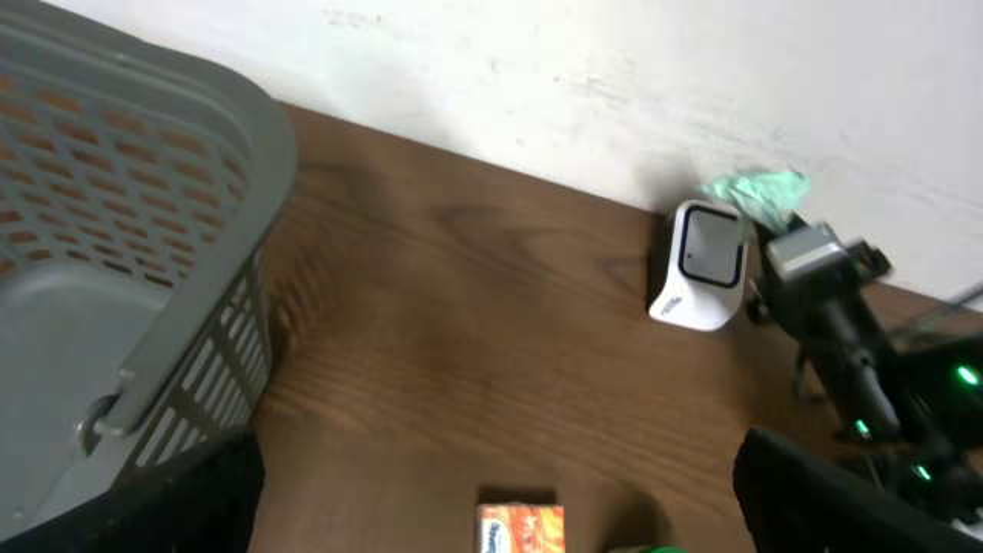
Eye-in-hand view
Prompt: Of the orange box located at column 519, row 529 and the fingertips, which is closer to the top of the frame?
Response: The fingertips are closer to the top edge than the orange box located at column 519, row 529.

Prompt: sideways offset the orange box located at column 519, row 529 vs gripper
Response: The lateral move that lines the hand up with the orange box is 20 mm to the right.

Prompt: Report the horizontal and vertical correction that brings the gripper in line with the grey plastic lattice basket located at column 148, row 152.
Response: The horizontal and vertical correction to target the grey plastic lattice basket is 221 mm to the left and 5 mm up.

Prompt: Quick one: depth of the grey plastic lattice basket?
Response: The distance from the camera to the grey plastic lattice basket comes out to 315 mm.

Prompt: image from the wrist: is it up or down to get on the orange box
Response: In my own camera frame, to point at the orange box I have to go down.

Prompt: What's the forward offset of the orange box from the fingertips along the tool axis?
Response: For the fingertips to be even with the orange box, the arm must advance 202 mm.

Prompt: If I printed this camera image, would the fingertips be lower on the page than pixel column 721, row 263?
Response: Yes.

